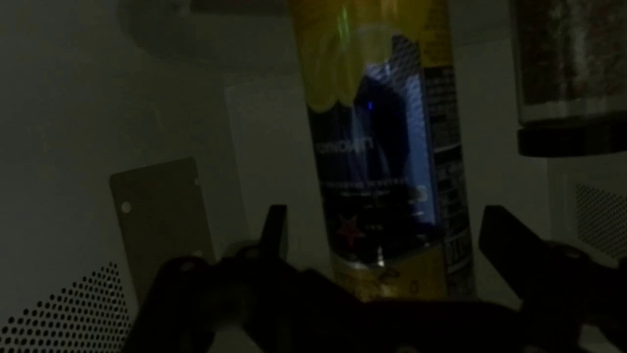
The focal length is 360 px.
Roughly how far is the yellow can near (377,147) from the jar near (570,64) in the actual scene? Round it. Best guess: 10 centimetres.
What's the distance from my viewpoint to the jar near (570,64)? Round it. I'd estimate 16 centimetres.
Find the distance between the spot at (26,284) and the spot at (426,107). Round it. Roughly 19 centimetres in a straight line.
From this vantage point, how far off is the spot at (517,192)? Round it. It's about 41 centimetres away.
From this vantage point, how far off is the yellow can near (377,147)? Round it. Its depth is about 13 centimetres.
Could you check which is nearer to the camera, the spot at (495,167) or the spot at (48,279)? The spot at (48,279).
